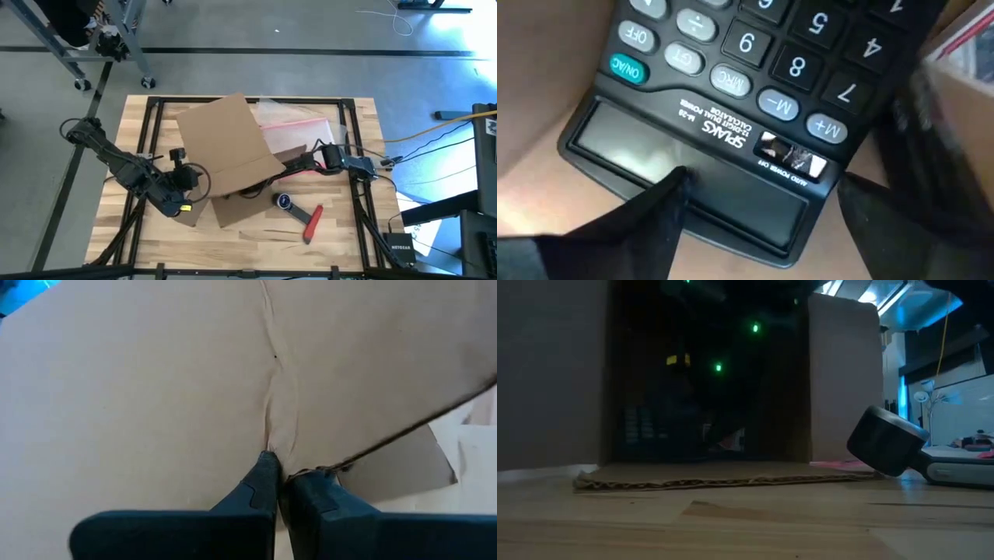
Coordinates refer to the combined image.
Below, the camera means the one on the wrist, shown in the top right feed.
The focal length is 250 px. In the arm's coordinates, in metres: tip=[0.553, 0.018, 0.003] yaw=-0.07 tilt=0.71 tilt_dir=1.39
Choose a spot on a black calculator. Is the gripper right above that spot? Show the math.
Black calculator: pixel (729, 86)
Where the gripper would land: (770, 183)
Error right in the image ≈ -0.019 m
Error up in the image ≈ 0.035 m
Image right, in the arm's axes = (cos(yaw), sin(yaw)) = (cos(-0.07), sin(-0.07)) = (0.998, -0.070)
Image up, in the arm's axes = (-sin(yaw), cos(yaw)) = (0.070, 0.998)
Move = error right · image right + error up · image up = -0.019 · (0.998, -0.070) + 0.035 · (0.070, 0.998) = (-0.017, 0.036) m
New position = tip + move = (0.553, 0.018) + (-0.017, 0.036) = (0.536, 0.054) m
Distance to move = √((-0.017)² + 0.036²) = 0.040 m
Lined up (within 0.02 m)? 0.040 ≥ 0.02, so no
